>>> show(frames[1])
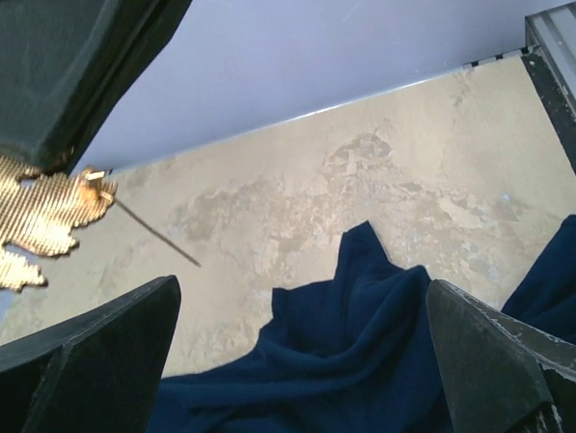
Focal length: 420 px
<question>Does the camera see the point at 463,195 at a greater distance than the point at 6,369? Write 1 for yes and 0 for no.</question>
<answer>1</answer>
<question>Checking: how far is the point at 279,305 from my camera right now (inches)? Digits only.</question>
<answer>15.4</answer>
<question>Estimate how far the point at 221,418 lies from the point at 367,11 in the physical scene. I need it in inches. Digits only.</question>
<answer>18.5</answer>
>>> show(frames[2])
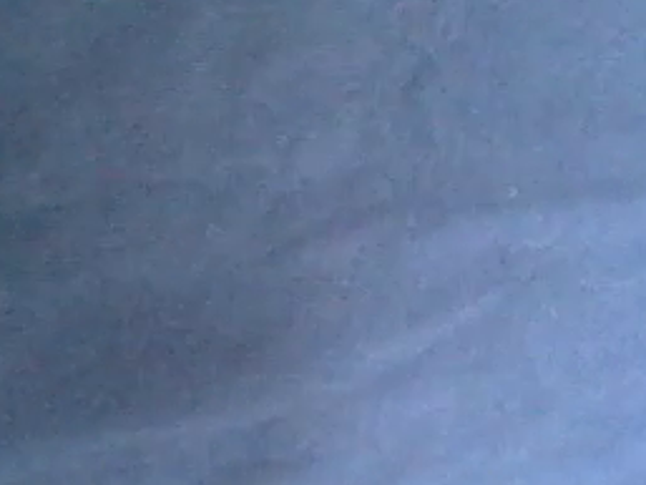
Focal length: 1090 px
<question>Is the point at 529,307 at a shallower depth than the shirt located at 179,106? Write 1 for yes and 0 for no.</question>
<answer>0</answer>
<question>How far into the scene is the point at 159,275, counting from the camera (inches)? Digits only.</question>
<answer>5.6</answer>
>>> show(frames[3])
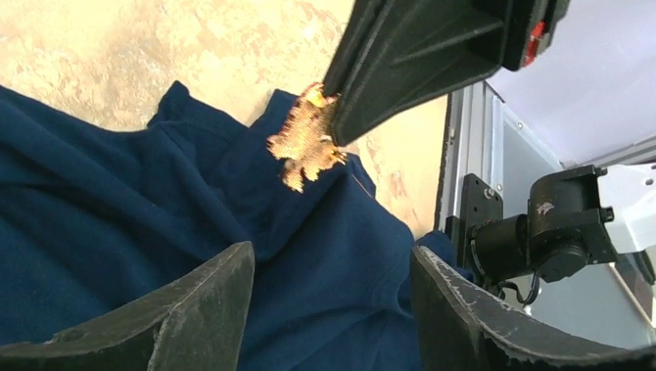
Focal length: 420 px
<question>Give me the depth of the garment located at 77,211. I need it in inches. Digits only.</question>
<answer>9.3</answer>
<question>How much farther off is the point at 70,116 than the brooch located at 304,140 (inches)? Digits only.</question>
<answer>3.8</answer>
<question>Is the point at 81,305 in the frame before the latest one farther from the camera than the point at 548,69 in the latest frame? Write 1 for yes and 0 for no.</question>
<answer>0</answer>
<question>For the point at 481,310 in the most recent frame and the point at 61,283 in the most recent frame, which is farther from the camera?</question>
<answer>point at 61,283 in the most recent frame</answer>
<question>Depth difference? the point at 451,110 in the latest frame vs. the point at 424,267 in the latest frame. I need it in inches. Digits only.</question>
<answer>17.3</answer>
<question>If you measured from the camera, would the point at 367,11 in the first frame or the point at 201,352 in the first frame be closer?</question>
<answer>point at 201,352 in the first frame</answer>
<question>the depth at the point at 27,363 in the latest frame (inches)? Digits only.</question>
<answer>1.9</answer>
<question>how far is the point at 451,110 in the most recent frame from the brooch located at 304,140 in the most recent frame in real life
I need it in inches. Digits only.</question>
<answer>17.6</answer>
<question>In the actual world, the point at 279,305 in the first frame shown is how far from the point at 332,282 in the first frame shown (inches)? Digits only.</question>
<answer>2.2</answer>
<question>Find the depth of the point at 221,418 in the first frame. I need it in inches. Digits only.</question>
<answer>13.2</answer>
